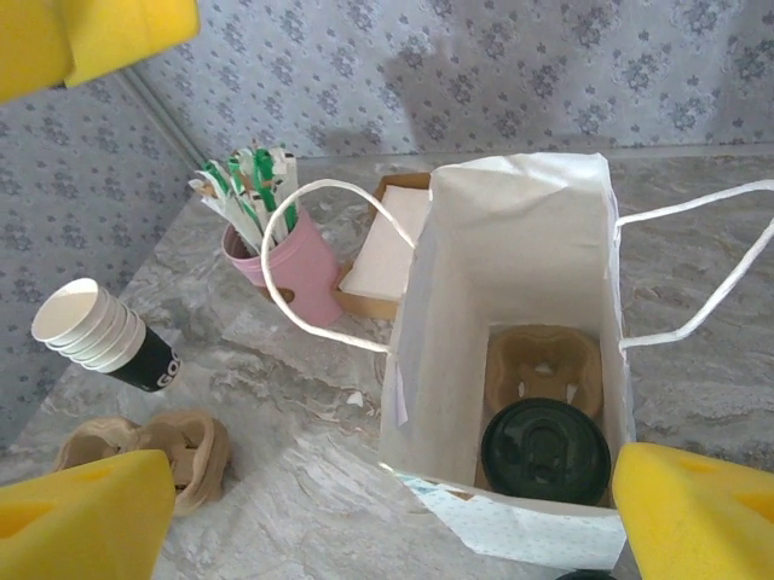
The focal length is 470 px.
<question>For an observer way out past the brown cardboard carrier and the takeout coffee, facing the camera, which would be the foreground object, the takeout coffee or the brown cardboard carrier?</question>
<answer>The brown cardboard carrier</answer>
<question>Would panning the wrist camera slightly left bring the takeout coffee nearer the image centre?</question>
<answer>No</answer>
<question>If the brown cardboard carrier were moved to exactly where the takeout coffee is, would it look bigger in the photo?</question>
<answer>Yes</answer>
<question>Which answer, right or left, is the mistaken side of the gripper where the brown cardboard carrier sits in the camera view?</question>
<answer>Left</answer>
